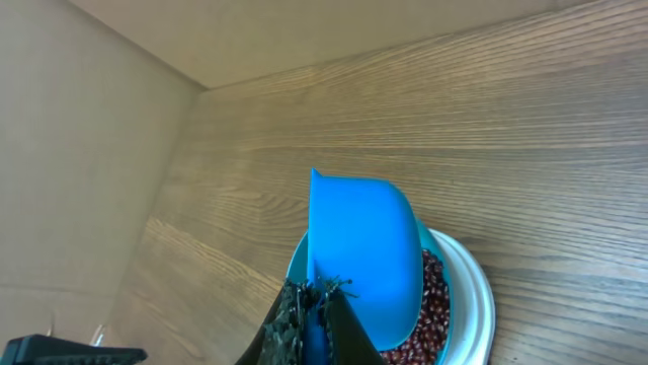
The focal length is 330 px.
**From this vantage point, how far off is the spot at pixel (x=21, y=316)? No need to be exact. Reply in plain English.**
The spot at pixel (x=21, y=316) lies at roughly 75 cm from the camera.

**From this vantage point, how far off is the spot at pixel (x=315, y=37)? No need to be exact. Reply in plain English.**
The spot at pixel (x=315, y=37) lies at roughly 52 cm from the camera.

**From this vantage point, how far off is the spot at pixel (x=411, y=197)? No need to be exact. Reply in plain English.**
The spot at pixel (x=411, y=197) lies at roughly 38 cm from the camera.

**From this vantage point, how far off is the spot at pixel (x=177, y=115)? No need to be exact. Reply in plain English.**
The spot at pixel (x=177, y=115) lies at roughly 89 cm from the camera.

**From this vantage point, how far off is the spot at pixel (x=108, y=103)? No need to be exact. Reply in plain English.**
The spot at pixel (x=108, y=103) lies at roughly 77 cm from the camera.

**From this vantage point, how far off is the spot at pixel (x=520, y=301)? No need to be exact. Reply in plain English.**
The spot at pixel (x=520, y=301) lies at roughly 28 cm from the camera.

